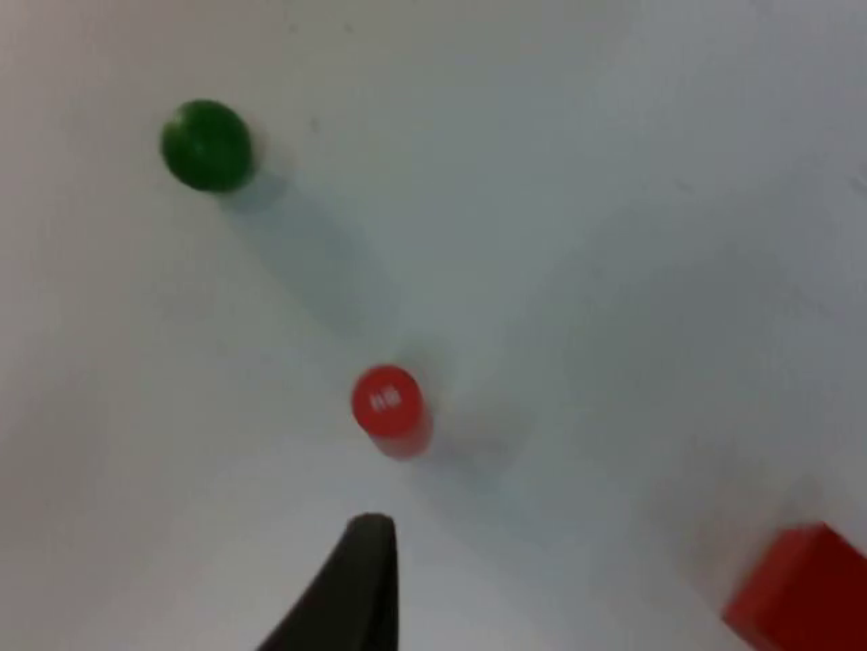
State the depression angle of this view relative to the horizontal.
71°
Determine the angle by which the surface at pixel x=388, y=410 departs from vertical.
81°
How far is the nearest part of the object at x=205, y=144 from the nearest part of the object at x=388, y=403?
12.6 cm
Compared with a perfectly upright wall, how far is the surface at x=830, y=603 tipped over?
84°
